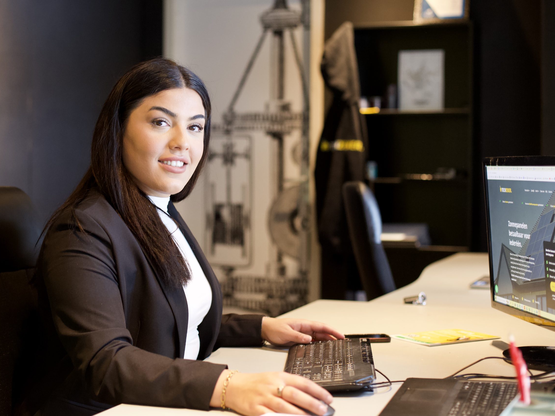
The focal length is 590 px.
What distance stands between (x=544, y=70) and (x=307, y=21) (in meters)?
1.96

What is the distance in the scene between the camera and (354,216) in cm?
270

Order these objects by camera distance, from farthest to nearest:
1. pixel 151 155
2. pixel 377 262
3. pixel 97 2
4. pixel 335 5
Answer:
1. pixel 335 5
2. pixel 97 2
3. pixel 377 262
4. pixel 151 155

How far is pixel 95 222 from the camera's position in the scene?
1267 millimetres

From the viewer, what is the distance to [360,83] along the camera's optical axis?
15.5 ft

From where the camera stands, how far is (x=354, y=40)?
4.67 metres

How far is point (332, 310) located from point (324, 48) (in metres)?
3.09

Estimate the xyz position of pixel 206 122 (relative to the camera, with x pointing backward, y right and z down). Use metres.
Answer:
(-1.72, -0.21, -0.25)

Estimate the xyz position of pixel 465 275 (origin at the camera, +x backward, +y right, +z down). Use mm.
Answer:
(-2796, 895, 319)

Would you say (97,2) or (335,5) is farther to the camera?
(335,5)

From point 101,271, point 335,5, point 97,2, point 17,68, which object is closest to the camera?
point 101,271

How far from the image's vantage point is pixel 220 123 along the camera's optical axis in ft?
17.0

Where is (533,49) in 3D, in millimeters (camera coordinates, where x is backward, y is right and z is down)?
(-4481, 1946, -1207)

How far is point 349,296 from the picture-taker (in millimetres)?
4624

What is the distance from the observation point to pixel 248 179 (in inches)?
201

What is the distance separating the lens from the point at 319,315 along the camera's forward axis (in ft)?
6.19

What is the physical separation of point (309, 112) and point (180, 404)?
4.06 metres

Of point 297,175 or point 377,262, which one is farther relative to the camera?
point 297,175

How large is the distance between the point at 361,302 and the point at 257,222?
3.05 meters

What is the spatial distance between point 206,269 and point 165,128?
15.9 inches

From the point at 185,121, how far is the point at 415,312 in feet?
3.20

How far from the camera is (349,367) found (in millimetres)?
1222

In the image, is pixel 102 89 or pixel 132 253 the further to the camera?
pixel 102 89
